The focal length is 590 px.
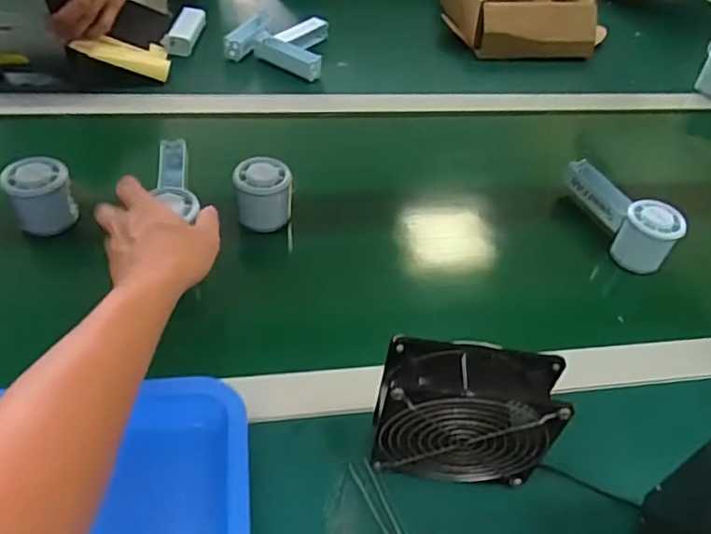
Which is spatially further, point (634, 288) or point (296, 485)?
point (634, 288)

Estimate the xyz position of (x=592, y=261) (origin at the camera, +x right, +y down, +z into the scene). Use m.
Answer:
(0.274, -0.006, 0.688)

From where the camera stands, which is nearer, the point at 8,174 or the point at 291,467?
the point at 291,467

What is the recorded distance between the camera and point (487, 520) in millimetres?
434

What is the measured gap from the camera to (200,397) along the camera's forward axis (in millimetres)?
455

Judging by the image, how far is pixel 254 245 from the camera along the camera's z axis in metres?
0.668

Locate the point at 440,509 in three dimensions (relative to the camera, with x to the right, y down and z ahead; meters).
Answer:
(0.062, 0.177, 0.433)

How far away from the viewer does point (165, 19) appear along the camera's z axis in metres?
0.913

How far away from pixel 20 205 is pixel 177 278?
0.252m

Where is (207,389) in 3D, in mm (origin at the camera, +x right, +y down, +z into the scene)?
(-113, 94, 454)

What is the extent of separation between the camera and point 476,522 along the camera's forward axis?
43.2 cm

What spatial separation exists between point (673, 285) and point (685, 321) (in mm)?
39

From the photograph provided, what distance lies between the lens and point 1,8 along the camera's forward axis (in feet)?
2.265

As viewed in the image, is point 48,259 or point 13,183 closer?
point 13,183

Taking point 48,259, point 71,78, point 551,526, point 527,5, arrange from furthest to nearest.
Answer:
point 527,5 > point 71,78 > point 48,259 > point 551,526

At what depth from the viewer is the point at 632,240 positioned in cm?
63.4

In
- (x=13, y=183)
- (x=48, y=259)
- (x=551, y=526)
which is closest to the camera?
(x=551, y=526)

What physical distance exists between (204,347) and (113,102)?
413 mm

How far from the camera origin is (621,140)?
109.5 centimetres

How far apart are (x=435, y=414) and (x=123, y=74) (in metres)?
0.647

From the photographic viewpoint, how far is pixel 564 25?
0.905 meters

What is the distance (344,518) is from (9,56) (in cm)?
69.8

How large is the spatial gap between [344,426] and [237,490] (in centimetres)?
10.4
